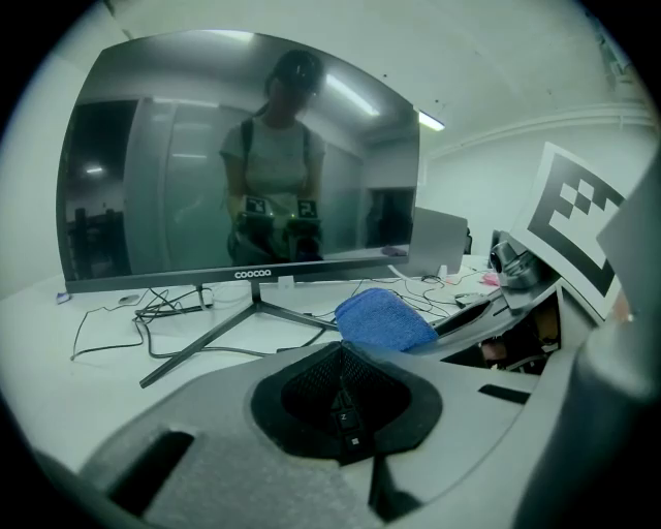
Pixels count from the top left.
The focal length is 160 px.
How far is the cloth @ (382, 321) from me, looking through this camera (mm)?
The camera sees the cloth @ (382, 321) at a depth of 131 mm.

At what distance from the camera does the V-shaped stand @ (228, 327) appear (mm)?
The camera is separated from the V-shaped stand @ (228, 327) by 203 mm.

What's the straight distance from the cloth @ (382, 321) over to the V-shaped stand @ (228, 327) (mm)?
The direct distance between the cloth @ (382, 321) and the V-shaped stand @ (228, 327) works out to 222 mm.

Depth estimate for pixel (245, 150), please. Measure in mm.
The camera's distance to pixel (245, 150) comes out to 141 mm.

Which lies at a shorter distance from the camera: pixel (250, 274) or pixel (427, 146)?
Between pixel (250, 274) and pixel (427, 146), the lens is nearest to pixel (250, 274).

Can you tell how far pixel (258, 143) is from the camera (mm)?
In this image, the depth of pixel (258, 143) is roughly 146 mm.

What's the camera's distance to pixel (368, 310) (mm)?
Pixel (368, 310) appears at a camera distance of 145 mm.

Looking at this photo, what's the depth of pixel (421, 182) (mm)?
Seen from the camera, pixel (421, 182) lies at a depth of 3168 mm.

